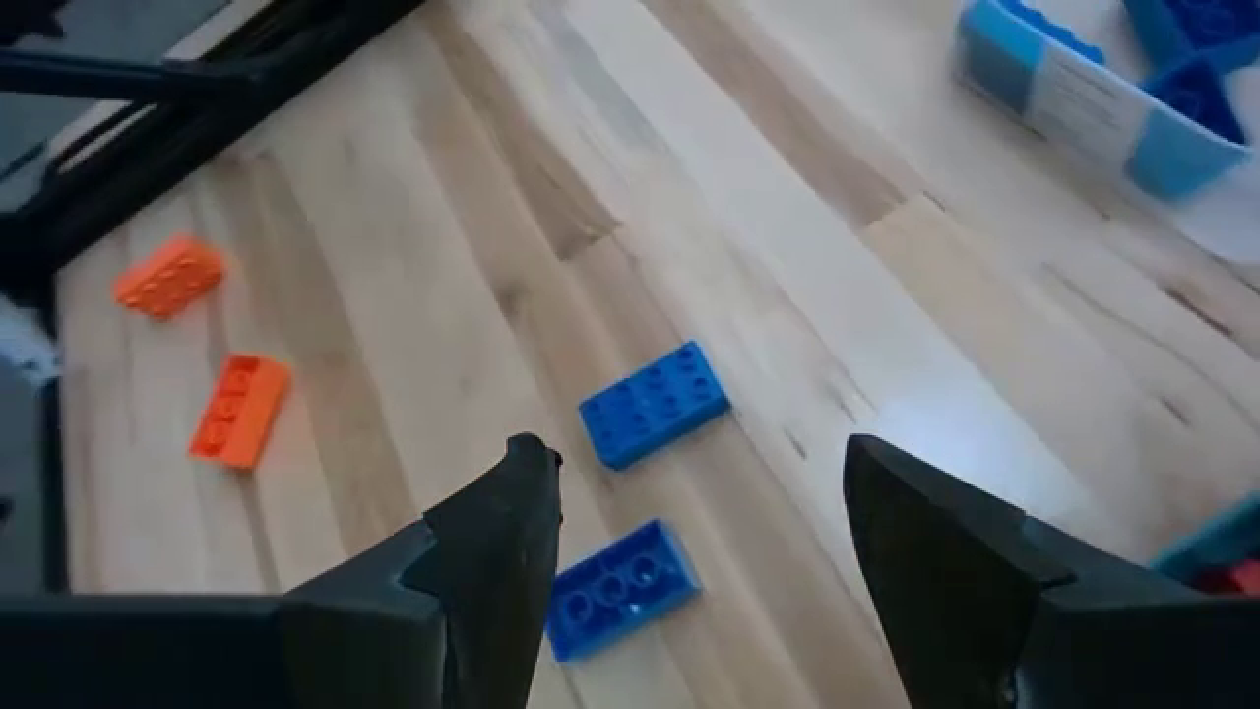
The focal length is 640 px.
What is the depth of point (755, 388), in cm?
30.0
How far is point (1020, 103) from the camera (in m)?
0.294
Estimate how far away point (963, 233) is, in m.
0.294
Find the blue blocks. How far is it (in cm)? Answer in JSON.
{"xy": [621, 583], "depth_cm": 26.9}
